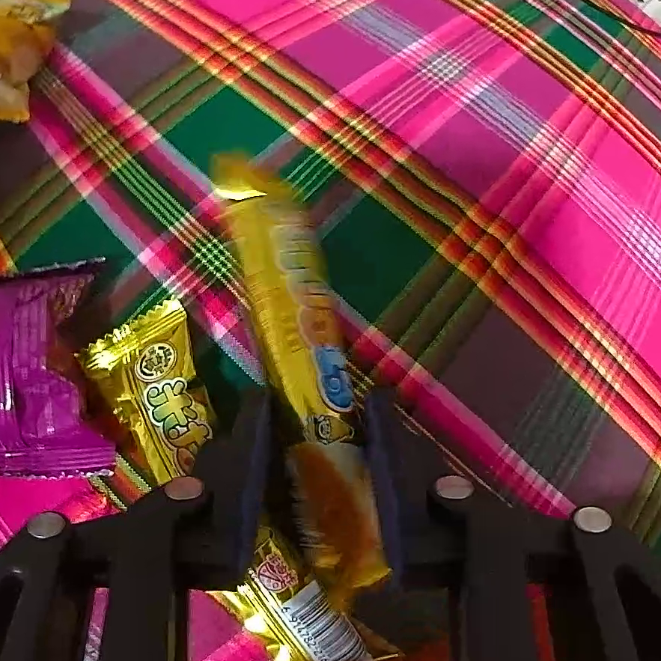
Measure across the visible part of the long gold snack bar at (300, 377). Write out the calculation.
Real size ≈ 2.0 cm
Edges: (273, 384), (345, 366)
Size in pixels = √((345 − 273)² + (384 − 366)²) = 74 px
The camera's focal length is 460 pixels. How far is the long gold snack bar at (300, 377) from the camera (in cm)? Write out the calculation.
Distance = focal length × real size ÷ size in pixels = 460 × 2.0 ÷ 74 = 12.4 cm
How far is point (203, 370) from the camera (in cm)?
14.0
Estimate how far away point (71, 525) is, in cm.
6.6
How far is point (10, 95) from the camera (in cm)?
14.4
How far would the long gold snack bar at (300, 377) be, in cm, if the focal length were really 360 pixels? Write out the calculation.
Distance = focal length × real size ÷ size in pixels = 360 × 2.0 ÷ 74 = 9.7 cm
